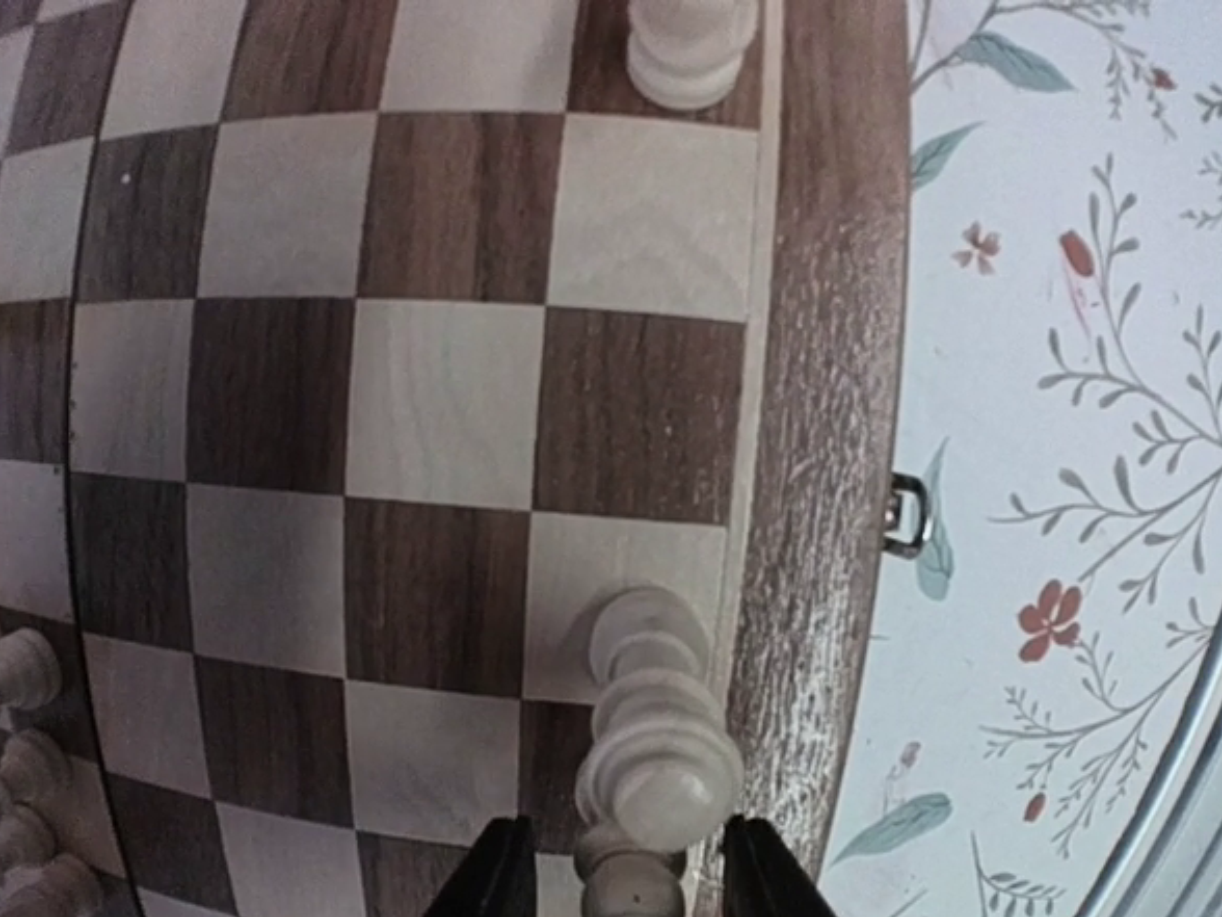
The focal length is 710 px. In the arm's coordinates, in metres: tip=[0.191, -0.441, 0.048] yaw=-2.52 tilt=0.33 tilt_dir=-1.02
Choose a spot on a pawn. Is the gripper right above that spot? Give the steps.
Pawn: pixel (44, 764)
Spot straight below the gripper: (630, 847)
Error right in the picture ≈ -0.120 m
Error up in the picture ≈ -0.006 m (as if seen from straight overhead; perspective puts the point's pixel above the landing spot)
Picture right, in the arm's axes = (cos(yaw), sin(yaw)) = (cos(-2.52), sin(-2.52)) = (-0.813, -0.582)
Picture up, in the arm's axes = (-sin(yaw), cos(yaw)) = (0.582, -0.813)
Move = error right × picture right + error up × picture up = -0.120 × (-0.813, -0.582) + (-0.006) × (0.582, -0.813) = (0.094, 0.075) m
Goal = tip + move = (0.191, -0.441) + (0.094, 0.075) = (0.285, -0.366) m
Distance to move = √(0.094² + 0.075²) = 0.120 m
Lined up (within 0.02 m)? 0.120 ≥ 0.02, so no
